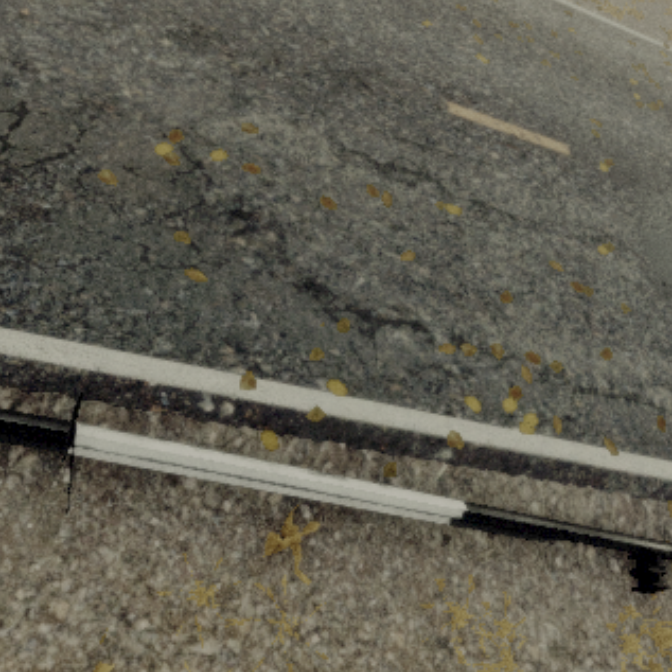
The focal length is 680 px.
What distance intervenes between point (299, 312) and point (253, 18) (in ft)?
11.0

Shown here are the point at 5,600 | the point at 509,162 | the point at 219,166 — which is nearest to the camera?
the point at 5,600

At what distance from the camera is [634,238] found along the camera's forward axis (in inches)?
273

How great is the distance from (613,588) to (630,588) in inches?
6.4

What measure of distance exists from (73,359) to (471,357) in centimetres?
295

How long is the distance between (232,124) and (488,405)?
319 cm

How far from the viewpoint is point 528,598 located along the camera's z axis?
4.77 m

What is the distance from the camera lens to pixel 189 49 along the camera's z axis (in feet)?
20.0

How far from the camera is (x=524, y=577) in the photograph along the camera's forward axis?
15.9ft

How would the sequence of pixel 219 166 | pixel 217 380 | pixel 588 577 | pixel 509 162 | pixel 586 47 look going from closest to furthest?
pixel 217 380, pixel 588 577, pixel 219 166, pixel 509 162, pixel 586 47

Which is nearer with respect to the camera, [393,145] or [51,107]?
[51,107]

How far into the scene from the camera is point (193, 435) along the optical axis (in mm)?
4547

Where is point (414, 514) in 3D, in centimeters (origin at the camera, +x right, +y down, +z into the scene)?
(56, 123, 471)

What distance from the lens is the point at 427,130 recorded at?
6.67 m

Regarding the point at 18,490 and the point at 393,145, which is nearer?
the point at 18,490

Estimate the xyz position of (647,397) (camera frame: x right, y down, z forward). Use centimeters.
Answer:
(281, 54, 590)

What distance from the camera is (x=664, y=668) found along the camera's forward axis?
15.8 feet

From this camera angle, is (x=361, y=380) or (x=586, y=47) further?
(x=586, y=47)

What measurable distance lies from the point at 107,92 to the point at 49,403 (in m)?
2.64

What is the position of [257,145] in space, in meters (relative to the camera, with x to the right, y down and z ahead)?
(-0.64, -1.63, 5.78)

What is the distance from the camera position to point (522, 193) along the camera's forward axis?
6.67 metres

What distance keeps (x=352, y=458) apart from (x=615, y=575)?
7.39 feet

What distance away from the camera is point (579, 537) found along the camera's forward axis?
16.2 ft
